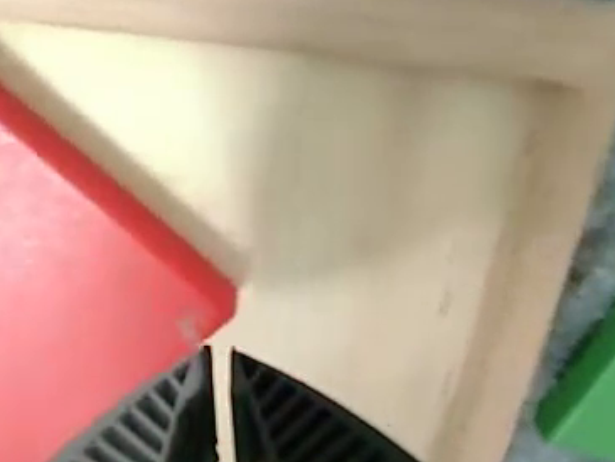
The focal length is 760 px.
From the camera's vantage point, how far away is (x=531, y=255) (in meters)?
0.14

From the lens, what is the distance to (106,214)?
135 millimetres

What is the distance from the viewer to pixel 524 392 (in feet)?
0.49

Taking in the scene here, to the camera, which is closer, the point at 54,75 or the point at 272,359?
the point at 54,75

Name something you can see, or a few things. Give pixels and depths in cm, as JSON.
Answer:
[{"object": "tray", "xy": [272, 5], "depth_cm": 12.0}]

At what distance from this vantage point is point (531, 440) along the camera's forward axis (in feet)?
0.54

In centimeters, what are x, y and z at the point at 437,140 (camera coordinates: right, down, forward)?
(2.2, -1.5, 13.2)

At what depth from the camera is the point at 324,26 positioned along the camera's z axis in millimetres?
122

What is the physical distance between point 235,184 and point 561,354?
75mm

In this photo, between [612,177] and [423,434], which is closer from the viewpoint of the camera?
[612,177]

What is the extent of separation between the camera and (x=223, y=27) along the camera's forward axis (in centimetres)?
12.1

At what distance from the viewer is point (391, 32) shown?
122mm

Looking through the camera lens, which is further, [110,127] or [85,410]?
[85,410]

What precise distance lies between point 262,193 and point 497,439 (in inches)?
2.75

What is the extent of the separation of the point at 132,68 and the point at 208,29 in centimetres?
1.6

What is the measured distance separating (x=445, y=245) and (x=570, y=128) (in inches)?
1.17

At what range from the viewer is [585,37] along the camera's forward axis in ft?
0.39

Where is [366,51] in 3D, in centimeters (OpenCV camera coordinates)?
(1.0, -2.9, 12.5)
